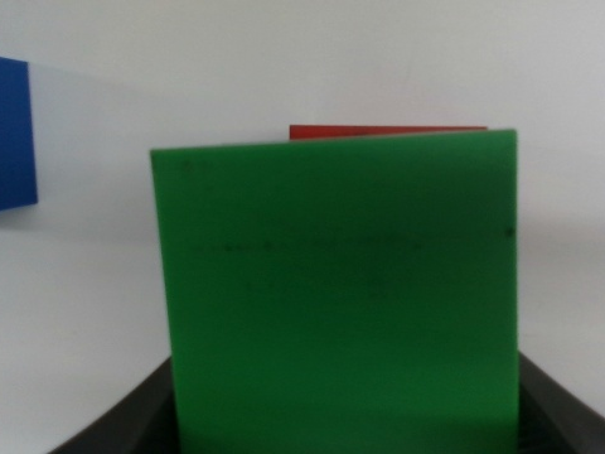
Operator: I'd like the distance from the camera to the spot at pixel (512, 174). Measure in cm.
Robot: 8.1
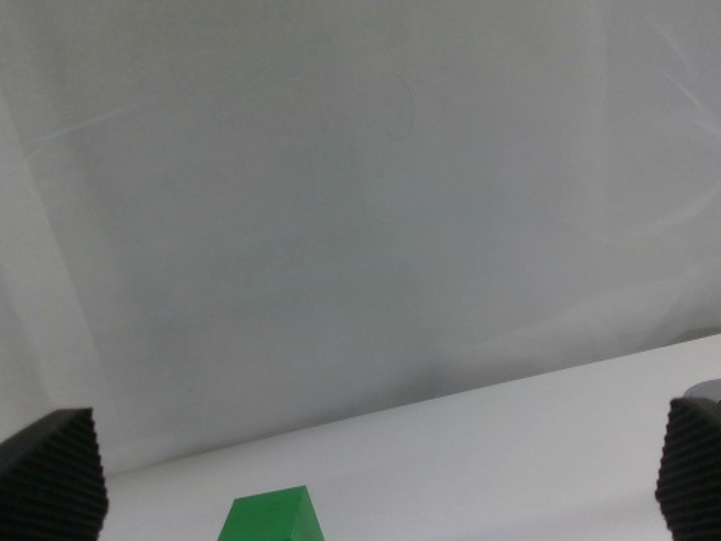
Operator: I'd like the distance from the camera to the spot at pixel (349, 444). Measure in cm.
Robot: 56.9
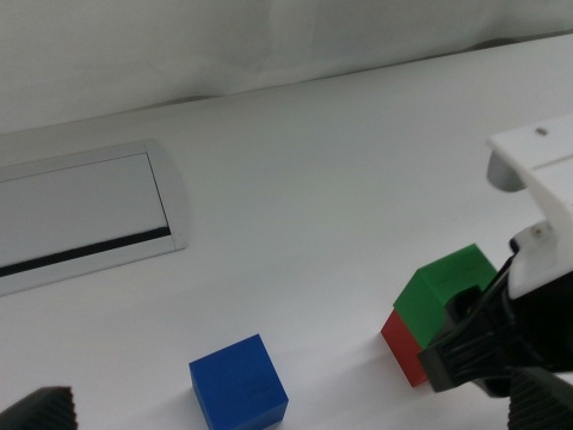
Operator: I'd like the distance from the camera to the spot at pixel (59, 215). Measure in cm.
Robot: 46.3
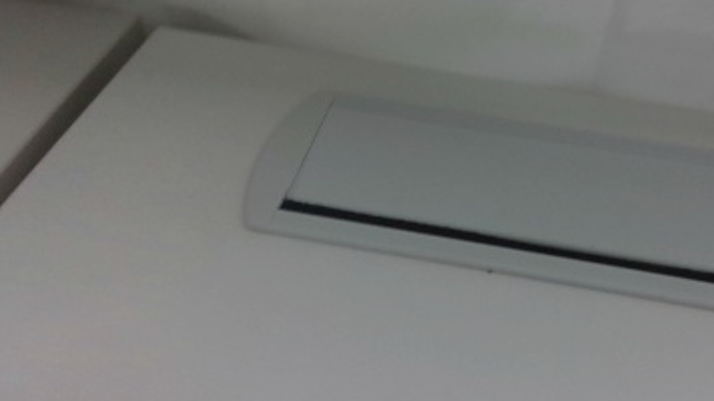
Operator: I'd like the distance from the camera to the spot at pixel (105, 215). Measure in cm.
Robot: 46.3
